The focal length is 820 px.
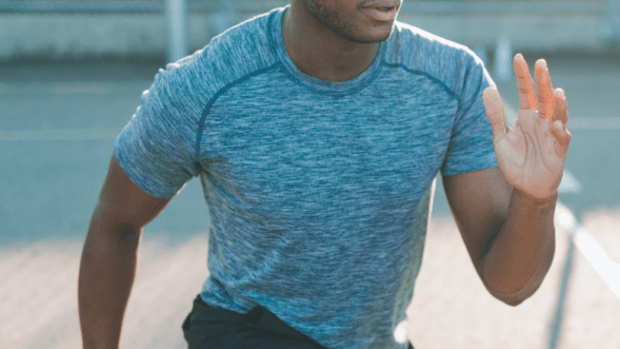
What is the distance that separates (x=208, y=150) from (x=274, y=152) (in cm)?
16

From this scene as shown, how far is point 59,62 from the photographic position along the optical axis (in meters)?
10.5

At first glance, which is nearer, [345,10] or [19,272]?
[345,10]

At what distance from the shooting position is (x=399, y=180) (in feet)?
6.55

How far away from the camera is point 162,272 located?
4548mm

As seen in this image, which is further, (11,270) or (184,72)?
(11,270)

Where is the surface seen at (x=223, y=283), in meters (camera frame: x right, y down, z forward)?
(-0.23, 0.29, 2.22)

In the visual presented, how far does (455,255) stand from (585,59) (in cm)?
696

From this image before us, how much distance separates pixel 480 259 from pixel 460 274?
2523 millimetres

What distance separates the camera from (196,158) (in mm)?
2035

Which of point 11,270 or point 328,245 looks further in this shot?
point 11,270

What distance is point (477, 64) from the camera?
2.13m

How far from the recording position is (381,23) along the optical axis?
6.16ft

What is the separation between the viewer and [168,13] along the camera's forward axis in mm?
9684

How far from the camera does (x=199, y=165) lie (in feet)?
6.84

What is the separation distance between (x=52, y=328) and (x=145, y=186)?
213 cm

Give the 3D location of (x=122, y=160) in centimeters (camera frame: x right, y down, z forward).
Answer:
(-46, -3, 209)

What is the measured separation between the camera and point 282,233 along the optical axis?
2.03 meters

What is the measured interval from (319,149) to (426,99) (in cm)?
30

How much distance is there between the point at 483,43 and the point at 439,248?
21.2 feet

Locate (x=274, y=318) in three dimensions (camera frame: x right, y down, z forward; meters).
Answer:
(-0.09, 0.37, 2.10)
